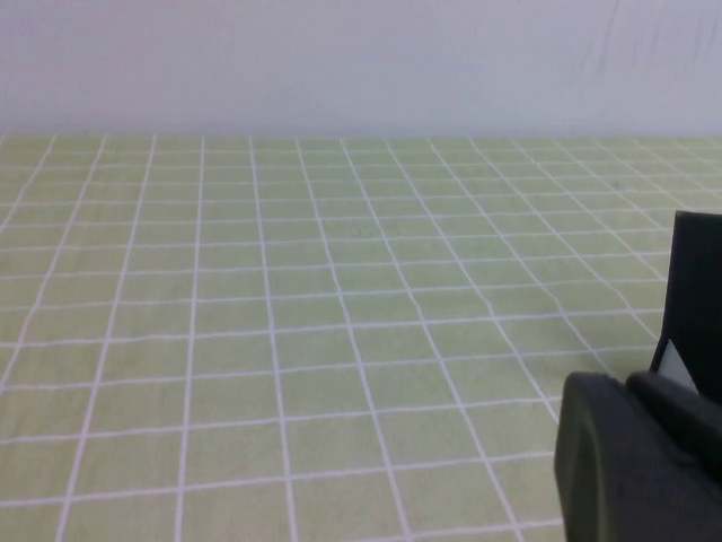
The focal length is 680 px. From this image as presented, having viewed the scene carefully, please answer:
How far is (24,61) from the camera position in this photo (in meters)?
0.652

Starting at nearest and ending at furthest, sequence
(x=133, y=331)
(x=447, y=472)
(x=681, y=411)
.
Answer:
(x=681, y=411), (x=447, y=472), (x=133, y=331)

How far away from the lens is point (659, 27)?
73.6cm

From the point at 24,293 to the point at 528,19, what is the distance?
548 mm

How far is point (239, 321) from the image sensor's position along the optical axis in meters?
0.429

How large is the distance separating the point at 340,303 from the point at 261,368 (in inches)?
3.31

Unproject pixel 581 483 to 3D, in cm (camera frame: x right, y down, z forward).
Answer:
(3.2, 2.9, 9.9)

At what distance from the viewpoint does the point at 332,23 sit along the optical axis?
0.678m

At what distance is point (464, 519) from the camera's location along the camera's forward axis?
0.306 meters

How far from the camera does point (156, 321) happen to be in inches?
16.72

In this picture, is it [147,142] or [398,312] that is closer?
[398,312]

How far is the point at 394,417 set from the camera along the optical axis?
0.360 meters

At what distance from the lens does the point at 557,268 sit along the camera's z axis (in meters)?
0.507

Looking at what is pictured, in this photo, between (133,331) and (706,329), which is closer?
(706,329)

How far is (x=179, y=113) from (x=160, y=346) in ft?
1.218

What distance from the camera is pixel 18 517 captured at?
29.6 cm

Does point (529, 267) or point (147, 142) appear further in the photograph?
point (147, 142)

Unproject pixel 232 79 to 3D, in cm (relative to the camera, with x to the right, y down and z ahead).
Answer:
(-12.5, -20.3, 69.2)

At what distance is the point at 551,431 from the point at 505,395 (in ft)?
0.106

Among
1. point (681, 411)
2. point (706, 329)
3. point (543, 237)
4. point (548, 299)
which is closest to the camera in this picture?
point (681, 411)

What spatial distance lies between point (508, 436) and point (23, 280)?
0.328 meters

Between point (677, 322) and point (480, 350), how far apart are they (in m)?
0.109

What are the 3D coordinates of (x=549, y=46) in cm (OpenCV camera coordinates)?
(20.5, -24.7, 72.7)
